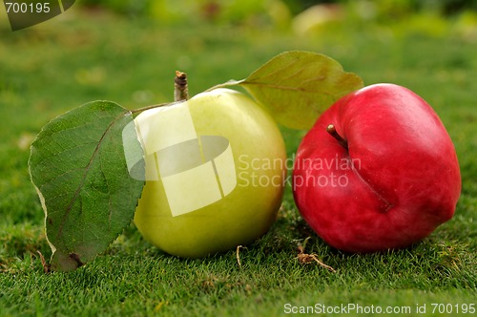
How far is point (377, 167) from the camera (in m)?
0.49
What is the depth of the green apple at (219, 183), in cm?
50.2
